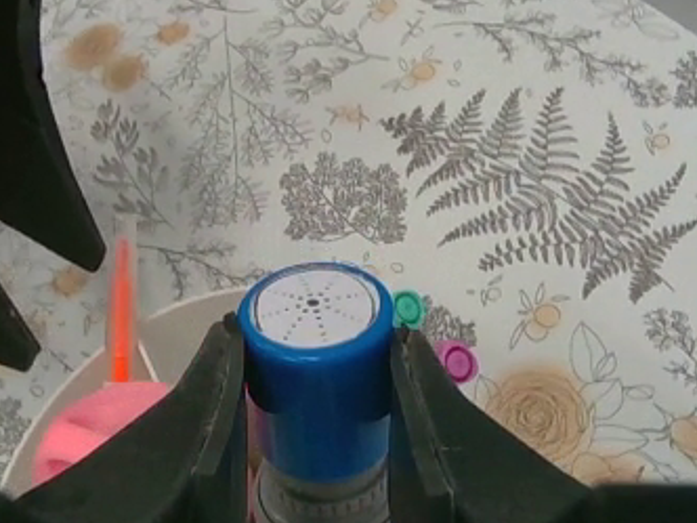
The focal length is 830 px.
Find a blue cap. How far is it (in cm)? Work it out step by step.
Location: (318, 320)
Edges: (315, 263), (315, 482)
Size in pixels = 482 − 263 = 219 px
True size ≈ 3.8 cm
Distance = focal length × true size / size in pixels = 830 × 3.8 / 219 = 14.4 cm
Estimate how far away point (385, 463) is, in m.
0.150
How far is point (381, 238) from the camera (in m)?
0.379
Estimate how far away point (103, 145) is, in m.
0.465
